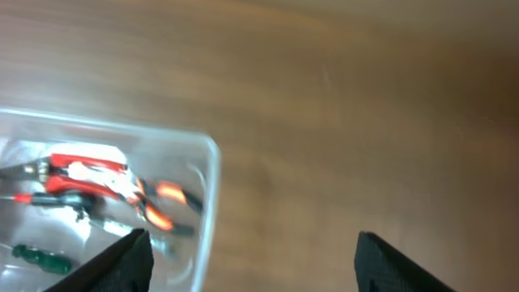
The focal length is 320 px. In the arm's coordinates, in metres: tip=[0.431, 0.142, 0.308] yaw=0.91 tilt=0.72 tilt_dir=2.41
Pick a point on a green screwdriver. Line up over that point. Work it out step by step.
Green screwdriver: at (54, 263)
Where the gripper would land: (238, 228)
Gap right in the picture ≈ -0.221 m
Gap up in the picture ≈ -0.041 m
Picture right, in the arm's axes = (cos(yaw), sin(yaw)) = (cos(0.91), sin(0.91)) = (0.614, 0.790)
Picture up, in the arm's axes = (-sin(yaw), cos(yaw)) = (-0.790, 0.614)
Move = gap right · picture right + gap up · picture up = -0.221 · (0.614, 0.790) + (-0.041) · (-0.790, 0.614) = (-0.103, -0.200) m
Target = tip + move = (0.431, 0.142) + (-0.103, -0.200) = (0.328, -0.058) m
Distance to move = √((-0.103)² + (-0.200)²) = 0.225 m
Lined up before moving (within 0.02 m)? 0.225 ≥ 0.02, so no
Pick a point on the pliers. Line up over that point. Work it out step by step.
Pliers: at (69, 173)
Where the gripper would land: (238, 228)
Gap right in the picture ≈ -0.218 m
Gap up in the picture ≈ 0.066 m
Picture right, in the arm's axes = (cos(yaw), sin(yaw)) = (cos(0.91), sin(0.91)) = (0.614, 0.790)
Picture up, in the arm's axes = (-sin(yaw), cos(yaw)) = (-0.790, 0.614)
Move = gap right · picture right + gap up · picture up = -0.218 · (0.614, 0.790) + 0.066 · (-0.790, 0.614) = (-0.186, -0.132) m
Target = tip + move = (0.431, 0.142) + (-0.186, -0.132) = (0.245, 0.010) m
Distance to move = √((-0.186)² + (-0.132)²) = 0.228 m
Lined up before moving (within 0.02 m)? 0.228 ≥ 0.02, so no
